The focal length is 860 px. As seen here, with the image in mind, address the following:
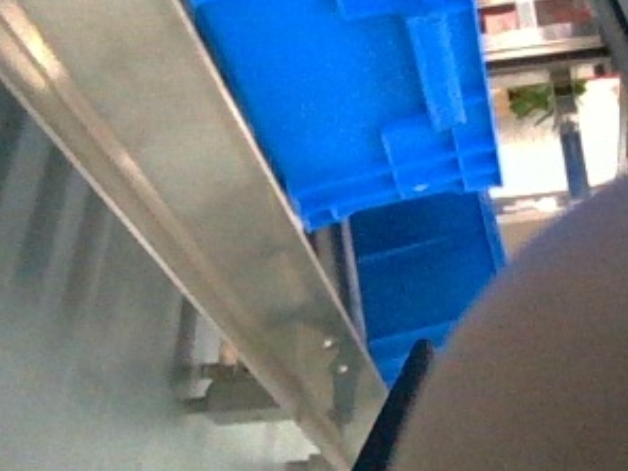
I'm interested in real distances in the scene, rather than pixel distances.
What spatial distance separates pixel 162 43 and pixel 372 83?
0.158 metres

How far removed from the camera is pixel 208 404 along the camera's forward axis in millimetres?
1279

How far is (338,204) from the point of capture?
0.628m

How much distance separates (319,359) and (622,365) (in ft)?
2.197

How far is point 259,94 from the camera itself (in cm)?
54.0

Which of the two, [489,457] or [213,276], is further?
[213,276]

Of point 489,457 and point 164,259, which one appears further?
point 164,259

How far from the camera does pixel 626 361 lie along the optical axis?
67 millimetres

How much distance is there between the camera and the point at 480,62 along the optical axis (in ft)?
1.699

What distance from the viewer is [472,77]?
527 millimetres

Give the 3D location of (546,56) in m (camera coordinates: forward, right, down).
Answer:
(1.491, 0.418, -0.325)

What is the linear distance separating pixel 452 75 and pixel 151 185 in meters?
0.191

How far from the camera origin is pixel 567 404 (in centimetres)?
6.9

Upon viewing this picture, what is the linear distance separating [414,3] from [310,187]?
0.572 ft

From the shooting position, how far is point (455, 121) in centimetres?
54.8

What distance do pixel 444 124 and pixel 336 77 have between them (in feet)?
0.255

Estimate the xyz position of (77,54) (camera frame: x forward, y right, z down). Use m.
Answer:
(0.421, -0.113, -0.088)

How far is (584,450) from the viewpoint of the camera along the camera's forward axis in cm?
6.6

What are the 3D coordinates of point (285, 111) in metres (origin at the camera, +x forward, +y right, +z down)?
(0.552, -0.018, -0.080)
